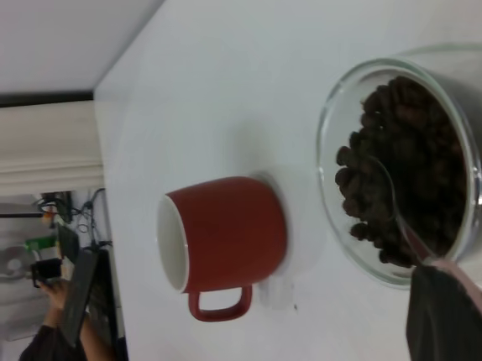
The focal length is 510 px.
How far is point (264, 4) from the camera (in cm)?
41.4
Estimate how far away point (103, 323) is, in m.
1.52
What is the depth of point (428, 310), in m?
0.11
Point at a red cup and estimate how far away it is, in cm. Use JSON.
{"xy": [222, 234], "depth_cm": 38.7}
